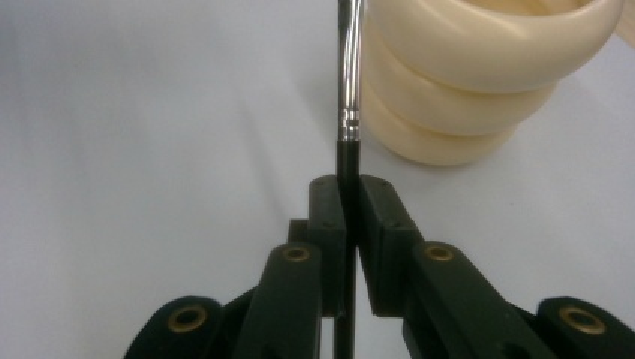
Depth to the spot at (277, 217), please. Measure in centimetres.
18.5cm
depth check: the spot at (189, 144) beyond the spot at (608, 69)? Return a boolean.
false
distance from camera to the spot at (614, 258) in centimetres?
17.9cm
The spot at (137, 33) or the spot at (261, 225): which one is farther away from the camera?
the spot at (137, 33)
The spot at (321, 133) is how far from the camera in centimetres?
20.9cm
